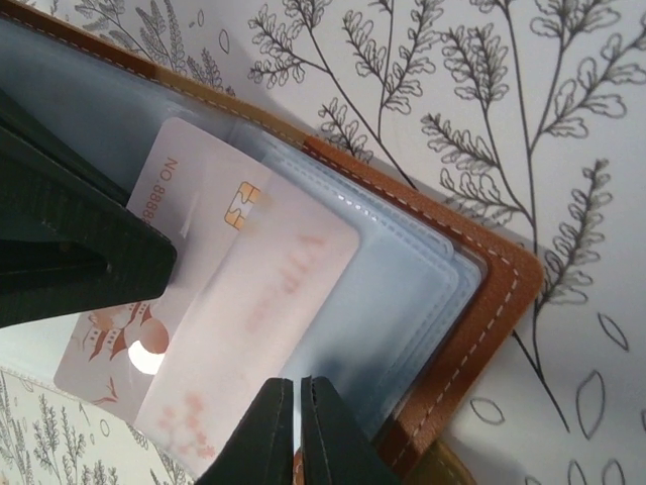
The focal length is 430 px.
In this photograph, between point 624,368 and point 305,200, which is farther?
point 305,200

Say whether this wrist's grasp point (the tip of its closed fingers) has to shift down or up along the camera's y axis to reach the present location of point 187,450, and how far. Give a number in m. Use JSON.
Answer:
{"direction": "down", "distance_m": 0.024}

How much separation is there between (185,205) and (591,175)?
83 millimetres

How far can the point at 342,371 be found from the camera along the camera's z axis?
0.096 metres

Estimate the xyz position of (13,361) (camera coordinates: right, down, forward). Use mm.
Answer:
(-89, 34, 117)

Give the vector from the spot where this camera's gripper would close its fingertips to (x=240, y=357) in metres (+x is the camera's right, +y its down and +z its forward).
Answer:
(-0.016, -0.006, 0.013)

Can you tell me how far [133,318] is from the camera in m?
0.112

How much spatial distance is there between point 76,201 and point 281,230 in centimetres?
4.4

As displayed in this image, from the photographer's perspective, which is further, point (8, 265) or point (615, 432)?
point (8, 265)

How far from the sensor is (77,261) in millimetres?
100

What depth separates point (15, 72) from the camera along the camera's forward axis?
0.101 meters

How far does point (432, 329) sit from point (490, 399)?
0.67 inches

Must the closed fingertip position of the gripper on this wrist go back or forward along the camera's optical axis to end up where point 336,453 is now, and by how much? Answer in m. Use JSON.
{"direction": "back", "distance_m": 0.035}

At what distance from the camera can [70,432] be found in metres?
0.176

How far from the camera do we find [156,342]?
0.113 meters

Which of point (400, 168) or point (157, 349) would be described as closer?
point (400, 168)

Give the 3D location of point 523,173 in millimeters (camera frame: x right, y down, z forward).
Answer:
(36, -12, 80)

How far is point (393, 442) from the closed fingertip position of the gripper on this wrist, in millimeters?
20

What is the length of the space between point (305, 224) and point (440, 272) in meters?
0.031

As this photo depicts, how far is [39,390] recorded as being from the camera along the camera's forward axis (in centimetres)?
19.0

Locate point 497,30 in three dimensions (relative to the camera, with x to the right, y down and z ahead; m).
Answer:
(0.032, -0.039, 0.082)

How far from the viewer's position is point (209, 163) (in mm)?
100

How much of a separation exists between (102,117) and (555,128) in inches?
3.88

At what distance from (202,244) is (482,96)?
0.069m

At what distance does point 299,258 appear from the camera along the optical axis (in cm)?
9.9
